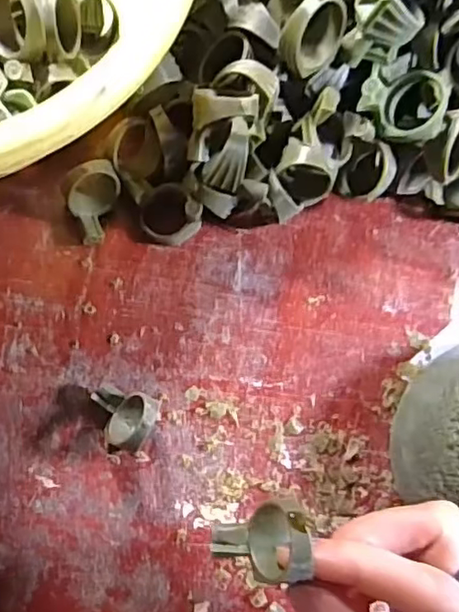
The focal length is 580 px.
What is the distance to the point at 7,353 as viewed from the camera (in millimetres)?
252

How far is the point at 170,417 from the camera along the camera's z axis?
0.856 feet

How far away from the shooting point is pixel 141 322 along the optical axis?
0.889 feet

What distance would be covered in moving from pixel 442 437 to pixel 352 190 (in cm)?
12.4

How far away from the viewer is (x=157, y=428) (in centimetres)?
25.8

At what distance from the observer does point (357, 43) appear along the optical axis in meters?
0.277

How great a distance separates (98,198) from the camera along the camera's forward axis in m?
0.278

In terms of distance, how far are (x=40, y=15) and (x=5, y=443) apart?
174mm

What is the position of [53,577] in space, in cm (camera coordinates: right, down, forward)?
(-7.5, 11.6, 22.6)

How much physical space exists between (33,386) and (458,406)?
0.180 meters

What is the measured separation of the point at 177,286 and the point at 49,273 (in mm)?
60

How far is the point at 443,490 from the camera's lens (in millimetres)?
250

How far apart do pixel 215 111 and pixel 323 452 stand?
0.153 metres

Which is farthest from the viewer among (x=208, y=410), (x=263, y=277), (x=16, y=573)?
(x=263, y=277)

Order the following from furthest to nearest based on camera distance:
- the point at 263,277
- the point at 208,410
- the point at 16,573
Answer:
the point at 263,277 → the point at 208,410 → the point at 16,573

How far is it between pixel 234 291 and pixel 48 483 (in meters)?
0.125

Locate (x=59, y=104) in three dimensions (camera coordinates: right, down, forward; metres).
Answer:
(-0.059, -0.066, 0.207)

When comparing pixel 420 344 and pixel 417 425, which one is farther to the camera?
pixel 420 344

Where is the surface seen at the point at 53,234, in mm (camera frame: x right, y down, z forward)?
(-83, -33, 274)

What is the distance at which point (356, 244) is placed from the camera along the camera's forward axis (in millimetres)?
309

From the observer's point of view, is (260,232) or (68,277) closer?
(68,277)

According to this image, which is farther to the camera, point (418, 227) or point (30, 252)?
point (418, 227)

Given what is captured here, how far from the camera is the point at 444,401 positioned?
26.1cm
